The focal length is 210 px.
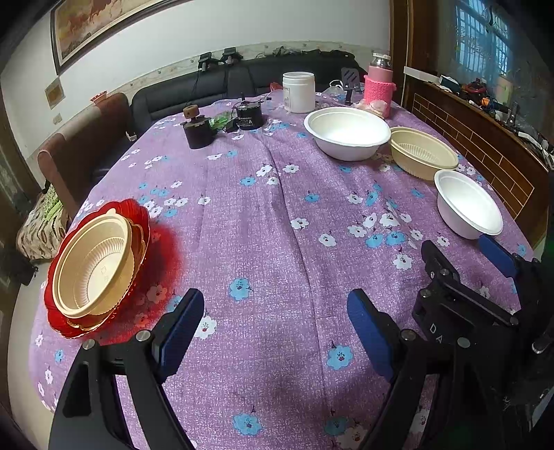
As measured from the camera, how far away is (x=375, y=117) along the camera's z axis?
0.323 meters

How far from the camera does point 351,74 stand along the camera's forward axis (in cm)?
47.2

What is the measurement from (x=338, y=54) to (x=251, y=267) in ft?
5.704

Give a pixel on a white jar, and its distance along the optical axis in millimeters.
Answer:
(298, 92), 445 millimeters

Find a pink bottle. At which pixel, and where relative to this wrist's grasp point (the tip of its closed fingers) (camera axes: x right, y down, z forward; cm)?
[379,85], offset (26.1, -40.6, 26.2)

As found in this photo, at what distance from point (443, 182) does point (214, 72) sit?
154.6 cm

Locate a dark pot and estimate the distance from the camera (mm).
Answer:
(198, 133), 389 mm

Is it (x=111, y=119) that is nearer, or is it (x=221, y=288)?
(x=221, y=288)

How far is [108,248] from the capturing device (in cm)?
23.4

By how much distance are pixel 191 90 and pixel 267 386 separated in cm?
161.8

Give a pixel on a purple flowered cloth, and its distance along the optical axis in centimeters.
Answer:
(270,222), 25.1 centimeters

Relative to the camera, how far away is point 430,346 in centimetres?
6.1

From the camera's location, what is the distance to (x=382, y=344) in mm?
70

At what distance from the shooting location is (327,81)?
1212 mm

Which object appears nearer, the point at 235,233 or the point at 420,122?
the point at 235,233

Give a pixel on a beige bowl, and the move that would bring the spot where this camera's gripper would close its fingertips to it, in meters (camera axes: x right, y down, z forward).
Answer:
(422,152), offset (0.294, -0.195, 0.199)

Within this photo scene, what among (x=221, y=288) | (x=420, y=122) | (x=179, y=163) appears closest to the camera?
(x=221, y=288)

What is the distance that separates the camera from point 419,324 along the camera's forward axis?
9.7 cm

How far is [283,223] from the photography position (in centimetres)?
24.5

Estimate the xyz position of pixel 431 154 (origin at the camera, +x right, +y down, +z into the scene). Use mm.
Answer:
(309, -156, 320)

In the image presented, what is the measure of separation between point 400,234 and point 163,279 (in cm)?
26.6

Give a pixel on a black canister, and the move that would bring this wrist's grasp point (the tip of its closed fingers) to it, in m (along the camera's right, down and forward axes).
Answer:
[248, 116], offset (-0.061, -0.295, 0.293)

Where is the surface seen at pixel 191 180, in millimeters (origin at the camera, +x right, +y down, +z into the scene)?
(-143, -88, 332)
